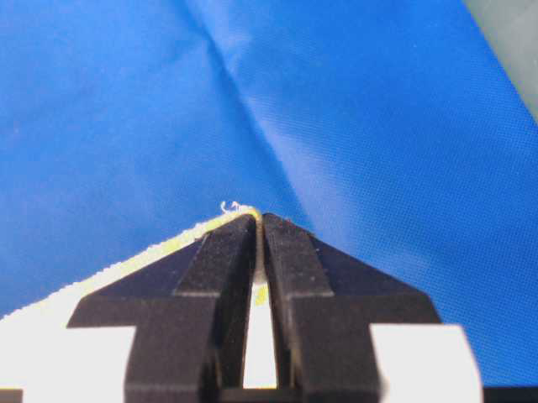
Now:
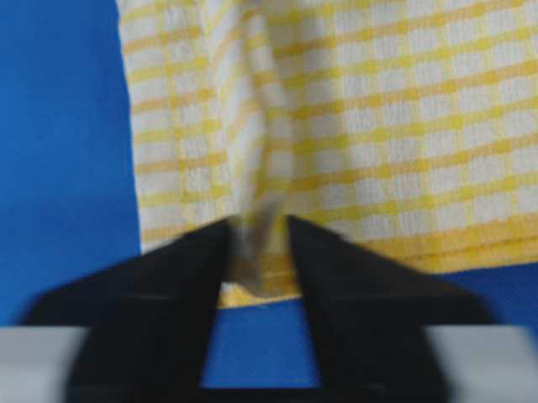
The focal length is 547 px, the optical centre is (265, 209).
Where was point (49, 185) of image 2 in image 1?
out of view
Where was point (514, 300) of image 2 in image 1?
out of view
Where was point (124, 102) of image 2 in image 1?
out of view
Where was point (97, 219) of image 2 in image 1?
out of view
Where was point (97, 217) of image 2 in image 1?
out of view
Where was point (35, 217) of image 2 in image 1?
out of view
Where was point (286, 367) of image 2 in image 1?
out of view
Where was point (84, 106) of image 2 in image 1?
out of view
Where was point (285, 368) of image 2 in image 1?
out of view
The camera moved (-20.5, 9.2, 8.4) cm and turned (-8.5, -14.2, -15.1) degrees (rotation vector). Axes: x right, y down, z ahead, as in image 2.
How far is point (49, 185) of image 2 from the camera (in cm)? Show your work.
Same point in image 1: out of view, so can't triangulate
Depth ≈ 23.5 cm
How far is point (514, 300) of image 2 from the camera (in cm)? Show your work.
Same point in image 1: out of view, so can't triangulate
Depth ≈ 18.7 cm
